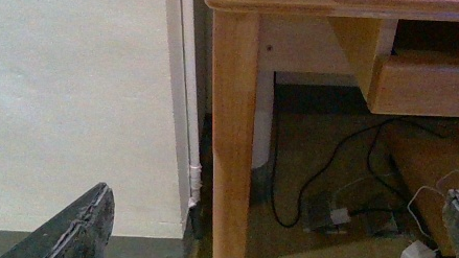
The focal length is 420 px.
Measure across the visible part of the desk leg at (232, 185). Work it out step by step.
True size ≈ 3.7 cm
Endpoints: (214, 185), (249, 186)
Size in the image = √((249 - 214)² + (186 - 185)²) = 35 px
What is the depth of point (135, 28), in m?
0.663
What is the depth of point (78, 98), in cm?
72.5
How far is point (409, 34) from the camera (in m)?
0.346
